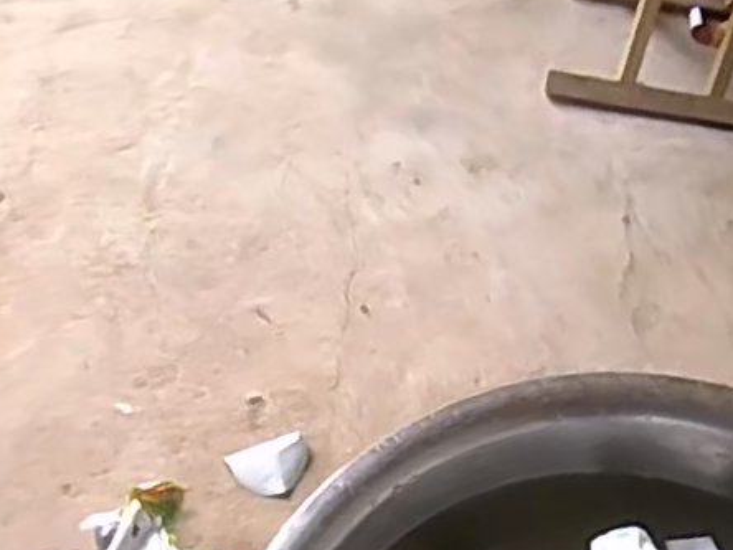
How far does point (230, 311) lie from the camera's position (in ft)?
3.394

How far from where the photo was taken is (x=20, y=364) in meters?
0.974

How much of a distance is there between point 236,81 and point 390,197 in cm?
26.9

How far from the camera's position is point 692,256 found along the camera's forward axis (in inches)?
44.30

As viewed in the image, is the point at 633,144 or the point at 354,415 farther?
the point at 633,144

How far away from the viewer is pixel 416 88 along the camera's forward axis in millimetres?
1282

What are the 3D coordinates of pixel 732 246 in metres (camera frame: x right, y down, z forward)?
(0.409, -0.030, 1.137)

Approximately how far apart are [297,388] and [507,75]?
1.770ft

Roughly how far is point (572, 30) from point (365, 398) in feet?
2.126

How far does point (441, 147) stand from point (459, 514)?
0.675 metres

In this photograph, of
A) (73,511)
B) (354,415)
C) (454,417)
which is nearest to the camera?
(454,417)

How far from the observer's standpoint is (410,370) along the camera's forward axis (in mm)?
1001

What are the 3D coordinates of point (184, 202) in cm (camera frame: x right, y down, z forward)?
(-20.3, -8.0, 113.1)

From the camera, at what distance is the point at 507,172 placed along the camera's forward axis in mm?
1196

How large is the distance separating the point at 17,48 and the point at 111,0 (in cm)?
14.3

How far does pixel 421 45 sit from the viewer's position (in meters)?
1.339

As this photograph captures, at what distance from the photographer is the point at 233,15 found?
1.355m

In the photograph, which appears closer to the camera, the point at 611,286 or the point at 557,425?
the point at 557,425

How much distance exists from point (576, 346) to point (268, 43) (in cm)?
58.4

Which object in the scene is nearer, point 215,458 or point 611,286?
point 215,458

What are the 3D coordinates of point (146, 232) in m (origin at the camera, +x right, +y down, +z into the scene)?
(-0.239, -0.046, 1.099)

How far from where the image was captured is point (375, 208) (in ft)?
3.739

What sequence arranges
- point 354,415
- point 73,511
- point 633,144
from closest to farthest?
point 73,511 < point 354,415 < point 633,144
